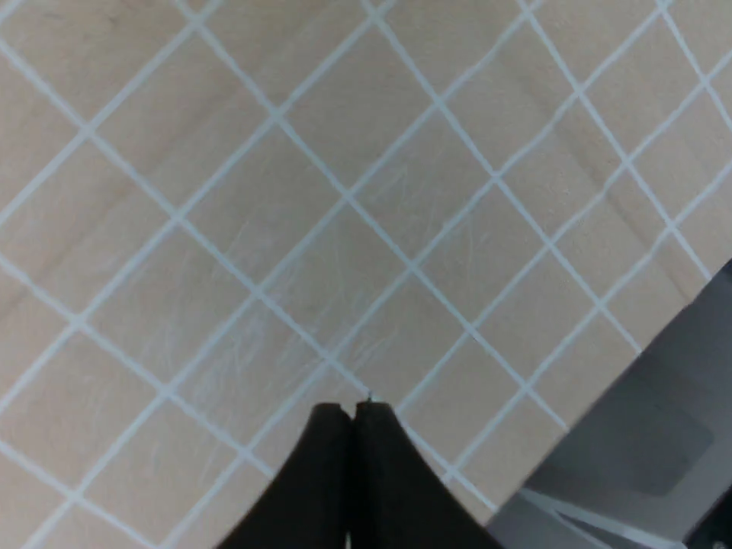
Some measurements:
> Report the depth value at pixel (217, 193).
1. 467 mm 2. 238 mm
2
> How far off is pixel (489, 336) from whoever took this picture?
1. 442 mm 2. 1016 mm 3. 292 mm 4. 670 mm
3
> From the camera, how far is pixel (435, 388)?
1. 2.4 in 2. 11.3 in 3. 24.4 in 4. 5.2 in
2
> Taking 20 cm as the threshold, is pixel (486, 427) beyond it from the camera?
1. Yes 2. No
1
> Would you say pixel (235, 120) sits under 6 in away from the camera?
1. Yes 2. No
2
